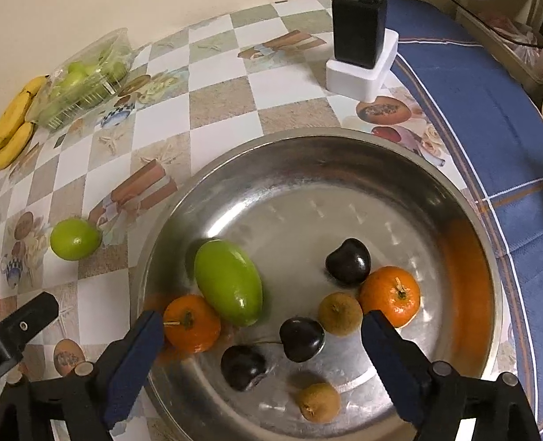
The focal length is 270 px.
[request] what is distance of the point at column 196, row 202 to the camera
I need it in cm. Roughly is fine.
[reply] It's roughly 18 centimetres from the lens.
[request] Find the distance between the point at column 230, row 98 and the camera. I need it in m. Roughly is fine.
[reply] 0.25 metres from the camera.
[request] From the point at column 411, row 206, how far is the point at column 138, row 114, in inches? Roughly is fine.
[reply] Roughly 11 inches in a straight line.
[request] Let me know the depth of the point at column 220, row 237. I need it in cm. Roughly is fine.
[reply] Its depth is about 19 centimetres.
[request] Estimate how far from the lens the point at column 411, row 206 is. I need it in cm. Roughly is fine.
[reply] It's 17 centimetres away.
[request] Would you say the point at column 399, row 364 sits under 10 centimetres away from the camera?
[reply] Yes
